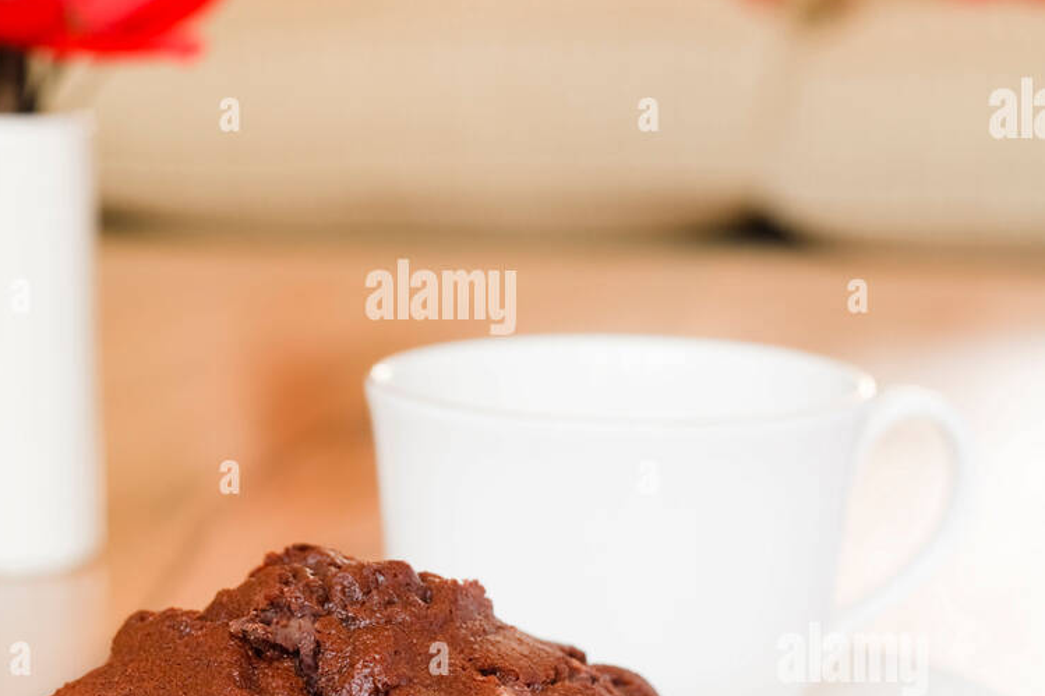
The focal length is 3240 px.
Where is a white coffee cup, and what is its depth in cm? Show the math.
Pixel: (646, 505)
Edges: (373, 417), (908, 586)
Apparent size = √((908 − 373)² + (586 − 417)²) = 561 px
Physical size ≈ 8.9 cm
Depth = focal length × physical size ÷ apparent size = 3240 × 8.9 ÷ 561 = 51.4 cm
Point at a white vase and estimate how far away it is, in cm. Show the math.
Pixel: (11, 342)
Edges: (9, 117), (16, 575)
Apparent size = √((16 − 9)² + (575 − 117)²) = 458 px
Physical size ≈ 10.2 cm
Depth = focal length × physical size ÷ apparent size = 3240 × 10.2 ÷ 458 = 72.2 cm
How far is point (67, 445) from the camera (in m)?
0.718
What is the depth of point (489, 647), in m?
0.449
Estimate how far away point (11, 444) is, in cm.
71.2
